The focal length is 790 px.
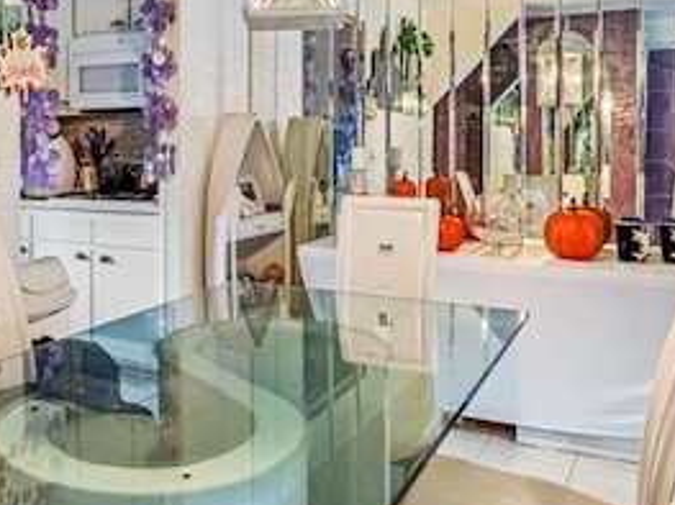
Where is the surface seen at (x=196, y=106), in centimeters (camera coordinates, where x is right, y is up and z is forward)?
(-73, 75, 398)

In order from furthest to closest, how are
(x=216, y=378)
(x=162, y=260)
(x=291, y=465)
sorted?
(x=162, y=260) → (x=216, y=378) → (x=291, y=465)

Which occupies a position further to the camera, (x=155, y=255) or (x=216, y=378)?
(x=155, y=255)

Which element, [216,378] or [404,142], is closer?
[216,378]

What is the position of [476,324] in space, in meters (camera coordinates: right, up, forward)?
(0.41, -0.21, 2.64)

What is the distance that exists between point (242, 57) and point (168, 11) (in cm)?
73

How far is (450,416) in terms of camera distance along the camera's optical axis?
185cm

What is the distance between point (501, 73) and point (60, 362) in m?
2.74

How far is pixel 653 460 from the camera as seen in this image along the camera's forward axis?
6.11 ft

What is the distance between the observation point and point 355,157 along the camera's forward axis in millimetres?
4213

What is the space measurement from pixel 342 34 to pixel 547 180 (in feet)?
4.30

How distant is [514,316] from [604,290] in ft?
2.58

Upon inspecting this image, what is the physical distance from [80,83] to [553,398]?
2.99m

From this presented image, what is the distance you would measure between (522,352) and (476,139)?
117cm

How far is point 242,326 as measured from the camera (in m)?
2.63

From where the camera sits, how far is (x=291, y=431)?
1.80 meters

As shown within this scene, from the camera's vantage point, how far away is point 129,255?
156 inches

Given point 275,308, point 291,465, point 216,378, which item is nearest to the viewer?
point 291,465

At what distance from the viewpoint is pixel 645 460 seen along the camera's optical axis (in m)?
2.00

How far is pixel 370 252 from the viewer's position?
3045 mm

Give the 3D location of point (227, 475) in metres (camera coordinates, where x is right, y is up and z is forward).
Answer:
(-0.22, -0.42, 1.57)

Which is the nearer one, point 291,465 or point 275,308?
point 291,465

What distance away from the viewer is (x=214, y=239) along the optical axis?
4037mm
